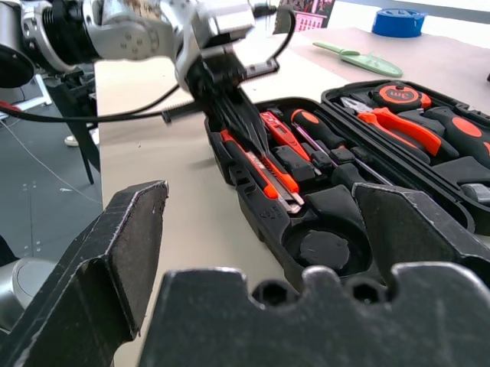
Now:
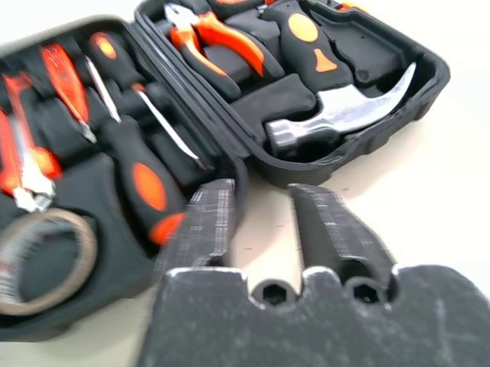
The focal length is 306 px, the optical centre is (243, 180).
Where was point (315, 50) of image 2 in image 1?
[484, 143]
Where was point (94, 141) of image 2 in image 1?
[320, 174]
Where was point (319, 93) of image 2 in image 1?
out of view
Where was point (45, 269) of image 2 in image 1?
[321, 251]
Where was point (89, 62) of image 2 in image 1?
[297, 126]
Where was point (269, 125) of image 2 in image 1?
[468, 185]
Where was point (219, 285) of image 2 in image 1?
on the gripper
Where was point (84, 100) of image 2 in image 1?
[303, 149]
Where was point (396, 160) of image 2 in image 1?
out of view
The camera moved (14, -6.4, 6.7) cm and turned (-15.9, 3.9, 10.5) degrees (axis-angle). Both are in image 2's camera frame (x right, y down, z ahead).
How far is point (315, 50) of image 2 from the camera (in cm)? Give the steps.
Match in image 1: (484, 143)
Lens distortion: small
Without the rotation = (484, 143) rotated by (15.9, -3.9, -10.5) degrees = (454, 11)
Shift in x = 454 − 315 = 139 px
Pixels from centre = 454 − 243 = 211 px
Depth = (focal length × move right − pixels from centre × move ahead) ÷ shift = (306 × 14 − 211 × 6.7) ÷ 139 = (4284 − 1413.7) ÷ 139 = 2870.3 ÷ 139 = 20.6 cm
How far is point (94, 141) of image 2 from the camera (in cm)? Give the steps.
Match in image 1: (320, 174)
Lens distortion: small
Without the rotation = (320, 174) rotated by (15.9, -3.9, -10.5) degrees = (291, 75)
Shift in x = 291 − 94 = 197 px
Pixels from centre = 291 − 243 = 48 px
Depth = (focal length × move right − pixels from centre × move ahead) ÷ shift = (306 × 14 − 48 × 6.7) ÷ 197 = (4284 − 321.6) ÷ 197 = 3962.4 ÷ 197 = 20.1 cm
